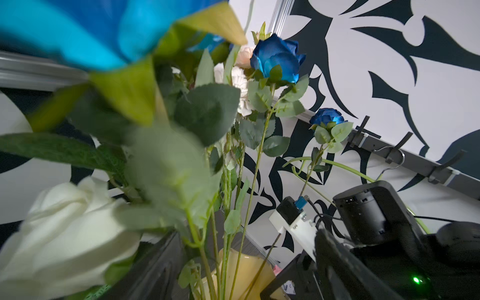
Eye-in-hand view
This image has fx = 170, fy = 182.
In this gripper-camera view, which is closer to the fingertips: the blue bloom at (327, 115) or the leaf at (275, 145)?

the leaf

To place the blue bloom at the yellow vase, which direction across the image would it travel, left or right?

left

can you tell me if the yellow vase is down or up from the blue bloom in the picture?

down

